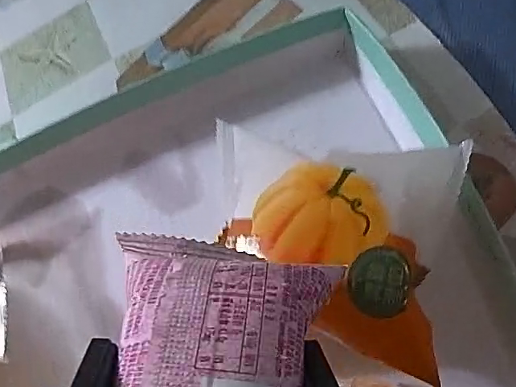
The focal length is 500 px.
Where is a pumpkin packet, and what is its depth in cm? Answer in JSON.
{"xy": [378, 216], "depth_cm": 14.1}
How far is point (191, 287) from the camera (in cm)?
11.0
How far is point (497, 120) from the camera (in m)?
0.192
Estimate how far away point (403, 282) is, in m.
0.136
